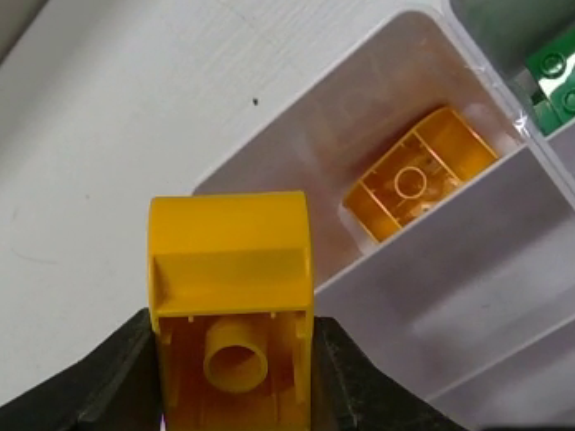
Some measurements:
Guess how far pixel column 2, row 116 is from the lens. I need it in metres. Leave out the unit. 0.427
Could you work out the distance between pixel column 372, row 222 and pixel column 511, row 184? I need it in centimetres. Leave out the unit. 9.1
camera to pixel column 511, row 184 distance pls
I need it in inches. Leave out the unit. 8.2
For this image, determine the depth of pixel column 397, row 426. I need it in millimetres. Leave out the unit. 81
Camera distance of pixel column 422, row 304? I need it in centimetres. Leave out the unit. 30.9
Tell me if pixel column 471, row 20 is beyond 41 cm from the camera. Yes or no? No.
